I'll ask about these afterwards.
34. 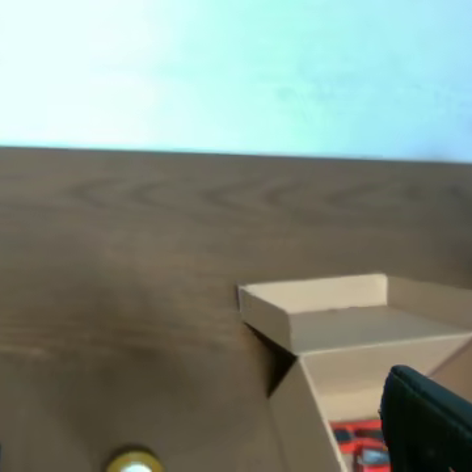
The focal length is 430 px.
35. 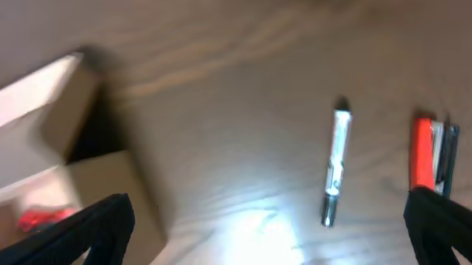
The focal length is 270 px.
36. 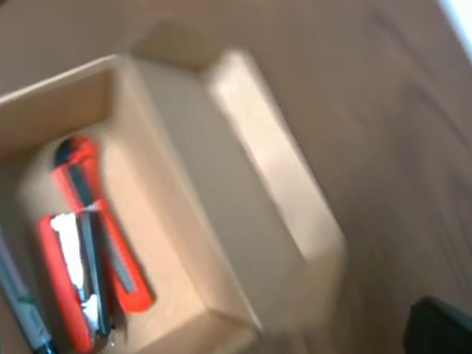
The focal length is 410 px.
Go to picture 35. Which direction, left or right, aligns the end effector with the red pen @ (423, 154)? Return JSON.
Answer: {"answer": "right"}
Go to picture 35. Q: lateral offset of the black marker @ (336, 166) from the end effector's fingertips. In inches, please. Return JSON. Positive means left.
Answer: {"left_in": -3.2}
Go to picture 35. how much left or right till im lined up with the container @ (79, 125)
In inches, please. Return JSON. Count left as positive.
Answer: {"left_in": 7.9}
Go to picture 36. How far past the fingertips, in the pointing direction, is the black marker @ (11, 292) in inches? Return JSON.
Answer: {"answer_in": 6.6}
